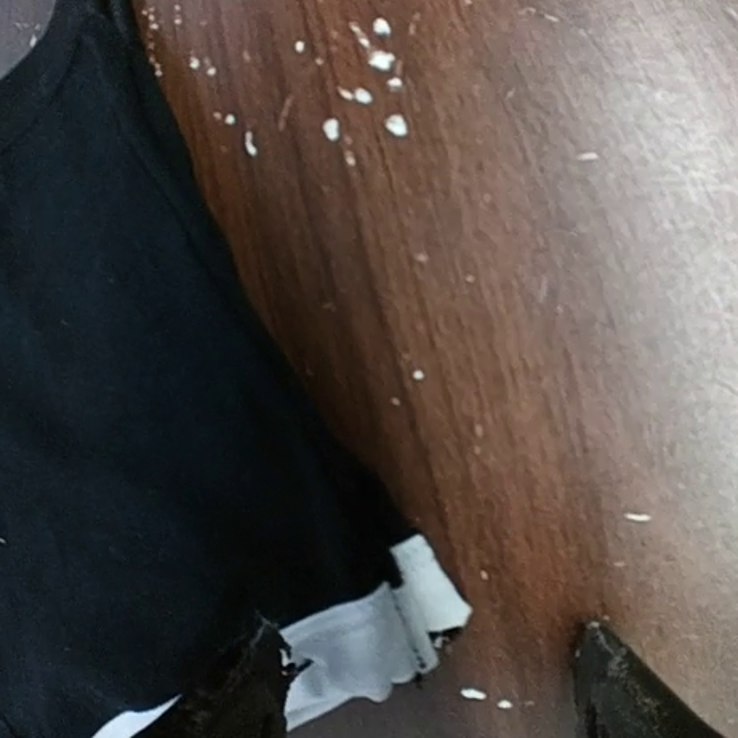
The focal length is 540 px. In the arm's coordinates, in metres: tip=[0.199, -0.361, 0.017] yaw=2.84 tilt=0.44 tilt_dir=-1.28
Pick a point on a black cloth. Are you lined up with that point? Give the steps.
Black cloth: pixel (127, 487)
Going straight down, the gripper lands at: (438, 637)
Gap right in the picture ≈ -0.073 m
Gap up in the picture ≈ 0.026 m
Picture right, in the arm's axes = (cos(yaw), sin(yaw)) = (cos(2.84), sin(2.84)) = (-0.955, 0.297)
Picture up, in the arm's axes = (-sin(yaw), cos(yaw)) = (-0.297, -0.955)
Move = gap right · picture right + gap up · picture up = -0.073 · (-0.955, 0.297) + 0.026 · (-0.297, -0.955) = (0.062, -0.047) m
New position = tip + move = (0.199, -0.361) + (0.062, -0.047) = (0.261, -0.408) m
Distance to move = √(0.062² + (-0.047)²) = 0.078 m
Lined up (within 0.02 m)? 0.078 ≥ 0.02, so no
